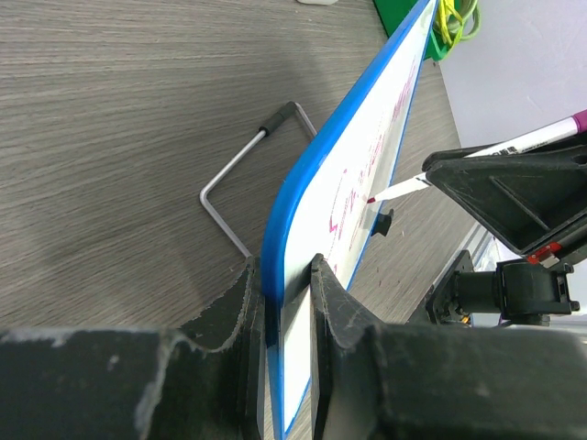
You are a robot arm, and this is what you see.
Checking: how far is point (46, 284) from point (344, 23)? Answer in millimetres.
428 millimetres.

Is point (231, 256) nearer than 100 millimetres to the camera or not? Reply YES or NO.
NO.

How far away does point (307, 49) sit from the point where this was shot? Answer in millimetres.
378 millimetres.

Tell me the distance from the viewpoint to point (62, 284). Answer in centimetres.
18.5 centimetres.

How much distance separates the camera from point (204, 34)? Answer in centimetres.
28.0 centimetres.

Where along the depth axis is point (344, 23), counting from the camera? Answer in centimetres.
44.5 centimetres.

